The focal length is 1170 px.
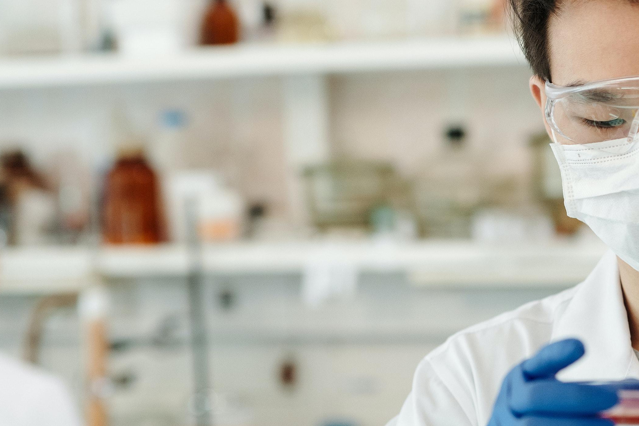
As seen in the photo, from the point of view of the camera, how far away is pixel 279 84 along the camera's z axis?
3.04 metres

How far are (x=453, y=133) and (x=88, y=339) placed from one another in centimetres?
104

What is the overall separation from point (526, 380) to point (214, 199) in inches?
79.5

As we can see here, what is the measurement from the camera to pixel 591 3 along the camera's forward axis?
1.12 meters

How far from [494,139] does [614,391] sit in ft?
6.57

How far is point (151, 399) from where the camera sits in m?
3.12

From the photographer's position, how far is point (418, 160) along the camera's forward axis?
292cm

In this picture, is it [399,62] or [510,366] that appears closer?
[510,366]

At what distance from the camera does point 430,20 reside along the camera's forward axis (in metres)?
2.80

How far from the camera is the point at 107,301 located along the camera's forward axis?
3.19 m

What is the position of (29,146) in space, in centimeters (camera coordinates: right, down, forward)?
(-79, -18, 328)

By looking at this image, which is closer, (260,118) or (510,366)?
(510,366)

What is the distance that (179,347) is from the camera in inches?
124

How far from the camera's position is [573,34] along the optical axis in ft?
3.71

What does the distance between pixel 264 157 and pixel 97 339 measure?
62 cm

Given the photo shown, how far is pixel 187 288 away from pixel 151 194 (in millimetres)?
294

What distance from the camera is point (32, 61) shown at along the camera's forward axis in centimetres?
302

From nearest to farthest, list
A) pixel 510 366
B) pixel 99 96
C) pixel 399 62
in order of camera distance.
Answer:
pixel 510 366
pixel 399 62
pixel 99 96

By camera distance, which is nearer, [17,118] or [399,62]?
[399,62]

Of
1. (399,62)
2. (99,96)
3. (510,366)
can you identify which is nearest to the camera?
(510,366)

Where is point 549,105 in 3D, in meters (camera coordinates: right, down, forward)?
(0.22, -0.11, 1.13)

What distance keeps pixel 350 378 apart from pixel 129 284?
2.16 feet

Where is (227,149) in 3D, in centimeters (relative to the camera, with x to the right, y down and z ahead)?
(-24, -17, 308)
